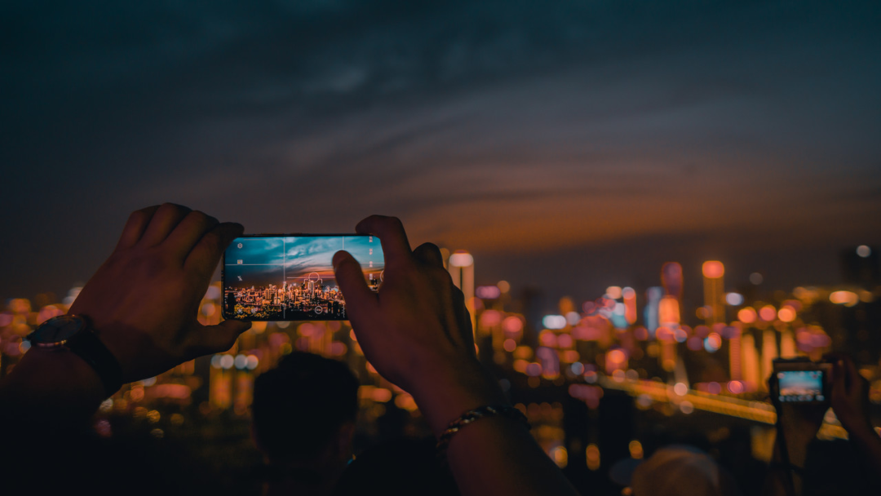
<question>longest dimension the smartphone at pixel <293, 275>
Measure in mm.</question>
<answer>164 mm.</answer>
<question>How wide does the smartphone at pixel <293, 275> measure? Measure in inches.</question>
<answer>3.4 in.</answer>
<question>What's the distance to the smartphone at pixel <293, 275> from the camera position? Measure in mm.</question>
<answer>486 mm.</answer>
